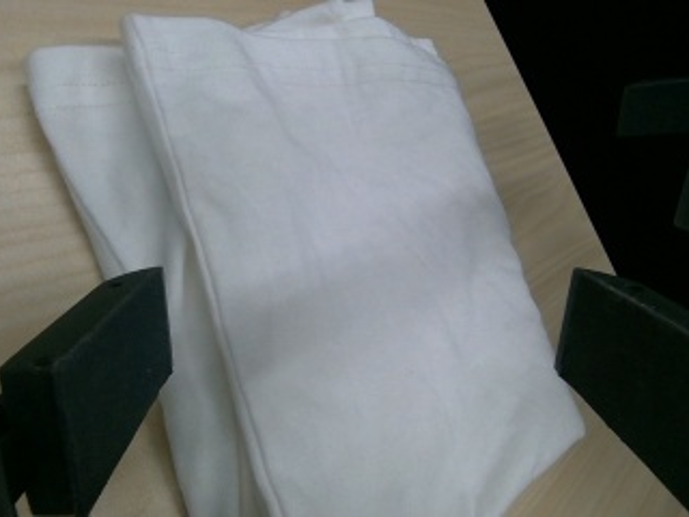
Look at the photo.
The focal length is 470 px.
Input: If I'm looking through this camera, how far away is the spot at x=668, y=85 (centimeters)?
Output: The camera sees the spot at x=668, y=85 at a depth of 21.4 centimeters.
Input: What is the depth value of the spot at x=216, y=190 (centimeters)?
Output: The estimated depth of the spot at x=216, y=190 from the camera is 14.4 centimeters.
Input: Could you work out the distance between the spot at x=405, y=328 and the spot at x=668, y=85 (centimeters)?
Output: The 3D distance between the spot at x=405, y=328 and the spot at x=668, y=85 comes to 16.3 centimeters.
